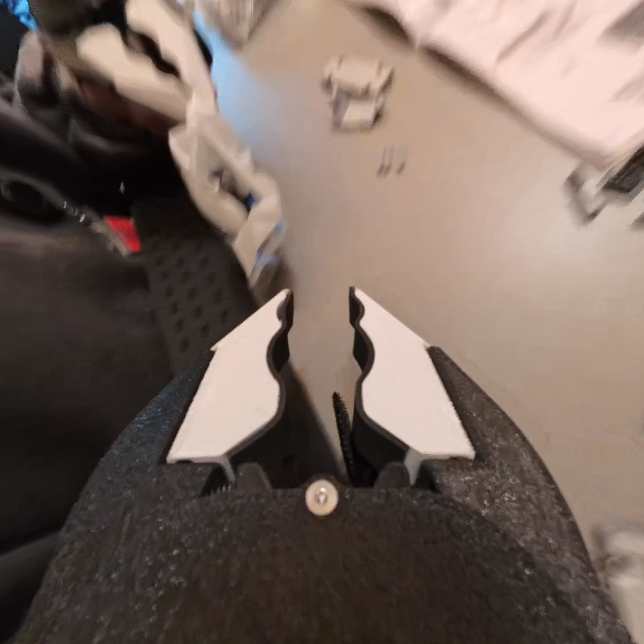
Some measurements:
### Which sits further from the lens, the surface at 244,316 or the surface at 597,348?
The surface at 244,316

### Camera distance of the surface at 529,329?
Approx. 0.160 m

### What depth does the camera see the surface at 359,174 at?
Approx. 0.233 m

### Find the depth of the surface at 152,101.
Approx. 0.176 m

### Is the camera closer to the surface at 54,70 than to the surface at 209,379?
No

